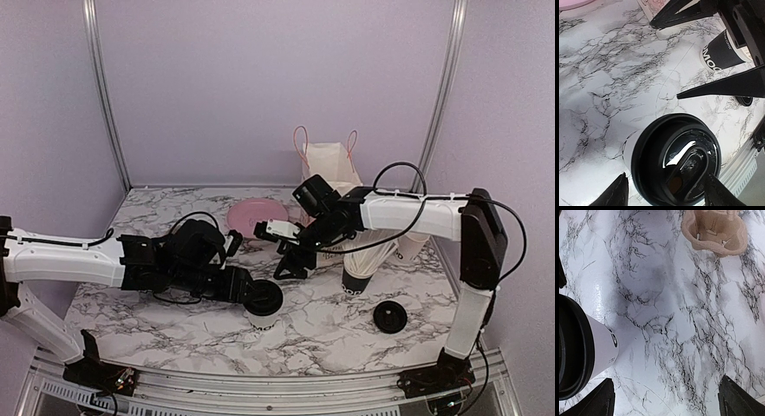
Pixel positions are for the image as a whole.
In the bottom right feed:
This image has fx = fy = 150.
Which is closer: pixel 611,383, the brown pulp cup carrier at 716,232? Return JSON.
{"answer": "pixel 611,383"}

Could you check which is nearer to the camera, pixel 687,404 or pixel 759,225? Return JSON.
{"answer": "pixel 687,404"}

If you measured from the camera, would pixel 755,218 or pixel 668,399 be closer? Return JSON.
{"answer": "pixel 668,399"}

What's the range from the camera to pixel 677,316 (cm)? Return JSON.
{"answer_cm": 20.6}

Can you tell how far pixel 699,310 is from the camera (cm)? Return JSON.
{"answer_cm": 20.7}

